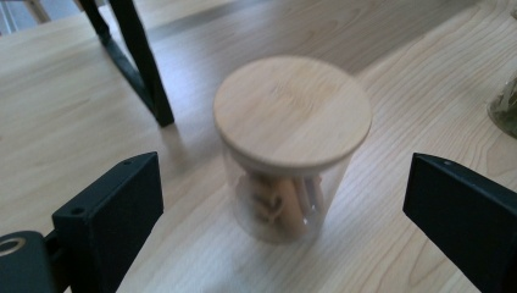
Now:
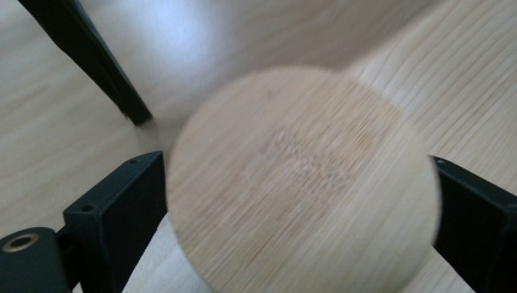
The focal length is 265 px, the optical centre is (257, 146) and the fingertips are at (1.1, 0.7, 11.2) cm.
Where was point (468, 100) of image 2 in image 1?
[417, 114]
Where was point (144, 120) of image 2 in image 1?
[167, 123]
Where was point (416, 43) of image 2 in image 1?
[376, 76]
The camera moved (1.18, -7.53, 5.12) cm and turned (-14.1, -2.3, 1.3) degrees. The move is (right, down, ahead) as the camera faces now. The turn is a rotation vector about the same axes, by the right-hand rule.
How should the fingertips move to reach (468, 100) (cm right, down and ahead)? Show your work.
In image 1: (417, 114)
Lens distortion: small
Corrected for the turn = (417, 114) rotated by (14.1, 2.3, -1.3) degrees = (442, 38)
Disparity in y = 38 − 100 = -62 px
Pixels from centre = 38 − 146 = -108 px
Depth = (focal length × move down − pixels from centre × move ahead) / disparity = (265 × (-7.53) − (-108) × 5.12) / (-62) = (-1995.45 − (-552.96)) / (-62) = -1442.49 / (-62) = 23.3 cm
Right of the camera ≈ 18.8 cm
Down from the camera ≈ -4.1 cm
From the fingertips = (right, down, depth) − fingertips = (18.8, -4.1, 23.3) − (1.1, 0.7, 11.2) = (17.7, -4.8, 12.1) cm
Would the fingertips close on that exact spot? no
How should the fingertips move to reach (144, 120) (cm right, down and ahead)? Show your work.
In image 1: (167, 123)
Lens distortion: small
Corrected for the turn = (167, 123) rotated by (14.1, 2.3, -1.3) degrees = (173, 57)
Disparity in y = 57 − 120 = -63 px
Pixels from centre = 57 − 146 = -89 px
Depth = (focal length × move down − pixels from centre × move ahead) / disparity = (265 × (-7.53) − (-89) × 5.12) / (-63) = (-1995.45 − (-455.68)) / (-63) = -1539.77 / (-63) = 24.4 cm
Right of the camera = (x − centre x) × depth / focal length = (144 − 257) × 24.4 / 265 = -10.4 cm
Down from the camera = (y − centre y) × depth / focal length = (120 − 146) × 24.4 / 265 = -2.4 cm
From the fingertips = (right, down, depth) − fingertips = (-10.4, -2.4, 24.4) − (1.1, 0.7, 11.2) = (-11.5, -3.1, 13.2) cm
Would the fingertips close on that exact spot? no
